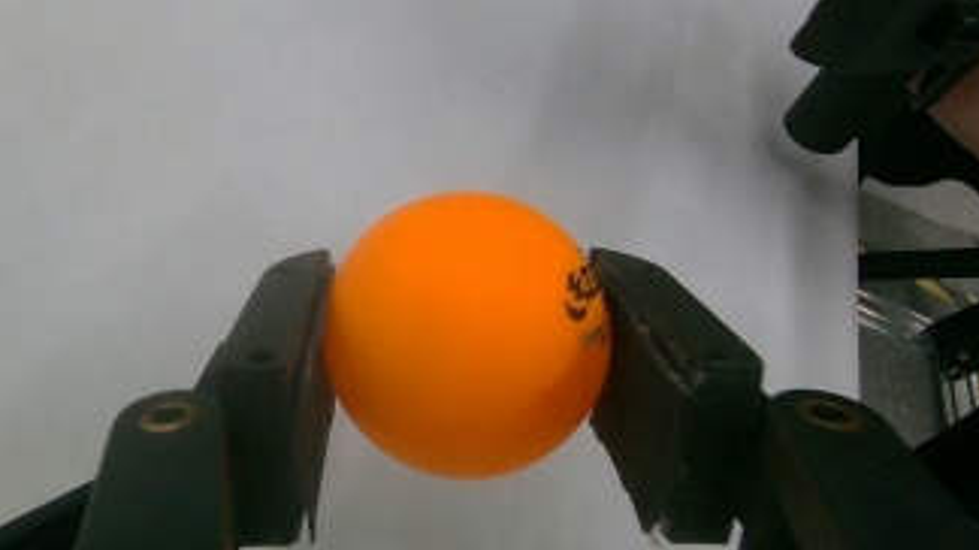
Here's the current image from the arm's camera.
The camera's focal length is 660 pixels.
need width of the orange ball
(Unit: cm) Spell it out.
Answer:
three centimetres
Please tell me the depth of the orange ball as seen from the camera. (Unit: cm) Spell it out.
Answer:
seven centimetres
